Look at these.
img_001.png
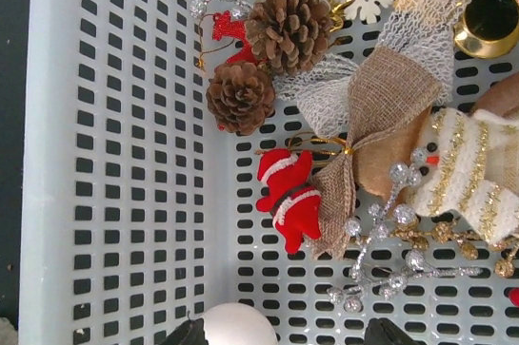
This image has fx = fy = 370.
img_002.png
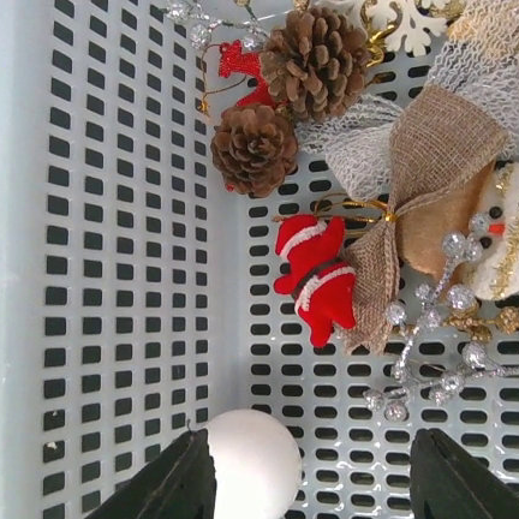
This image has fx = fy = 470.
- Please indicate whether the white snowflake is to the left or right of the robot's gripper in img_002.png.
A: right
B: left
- A
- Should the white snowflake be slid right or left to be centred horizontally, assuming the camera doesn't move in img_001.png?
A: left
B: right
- A
